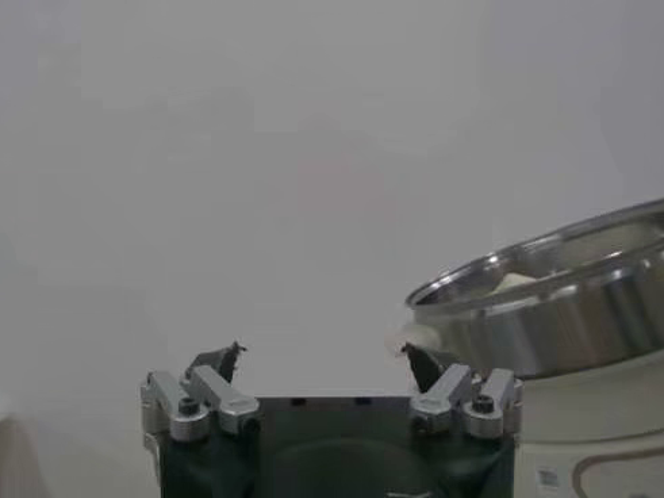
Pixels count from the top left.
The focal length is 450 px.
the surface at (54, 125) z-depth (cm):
68.0
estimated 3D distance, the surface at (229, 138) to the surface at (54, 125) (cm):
28.0
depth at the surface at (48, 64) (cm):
67.7
